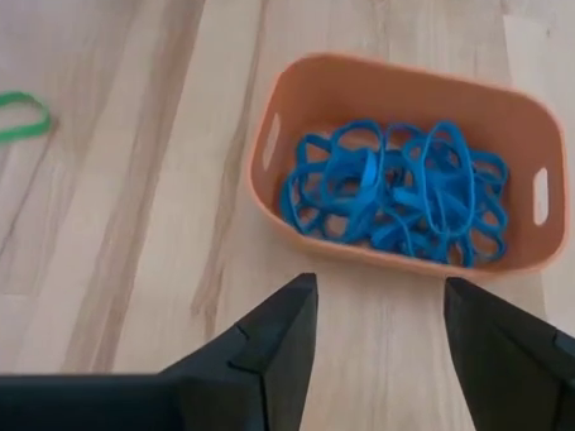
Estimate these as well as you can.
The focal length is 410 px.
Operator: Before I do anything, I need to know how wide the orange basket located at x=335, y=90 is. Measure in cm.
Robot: about 10.8 centimetres
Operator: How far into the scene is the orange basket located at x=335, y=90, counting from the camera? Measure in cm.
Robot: about 23.7 centimetres
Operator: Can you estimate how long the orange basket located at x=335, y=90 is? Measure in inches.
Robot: about 6.1 inches
